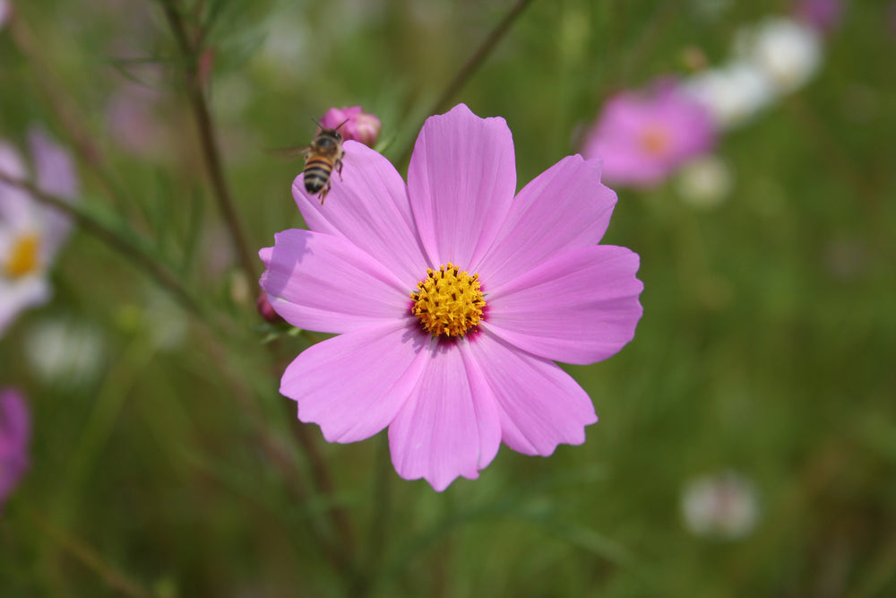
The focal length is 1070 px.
Does the pink cosmos flower located at (453, 300) measure less than 51mm from side to side? Return a boolean.
False
What's the pink petal located at (461, 185)'s width (millimeters)? Leave out the unit.
21
Could you work out the distance between the pink cosmos flower located at (453, 300) and the bee located at (320, 160) (millimeters)? Leave out the unit.
44
How long is the pink petal located at (461, 185) in actual size (millimeters)? Leave out the unit.
29
the flower disc florets located at (448, 301), width
Report lengths in millimeters. Leave out the unit.
14
